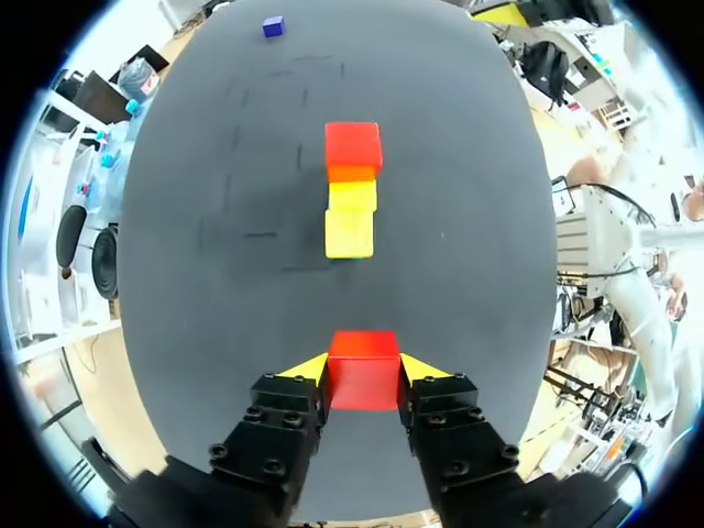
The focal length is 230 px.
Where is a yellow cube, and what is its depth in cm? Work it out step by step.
Pixel: (348, 228)
Endpoints: (325, 234), (373, 234)
Span in pixels = 373 - 325 = 48 px
Physical span: about 3.1 cm
Depth = focal length * physical span / span in pixels = 230 * 3.1 / 48 = 14.9 cm
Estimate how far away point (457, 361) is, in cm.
25.2
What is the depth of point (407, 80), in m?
0.240
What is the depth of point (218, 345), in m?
0.219
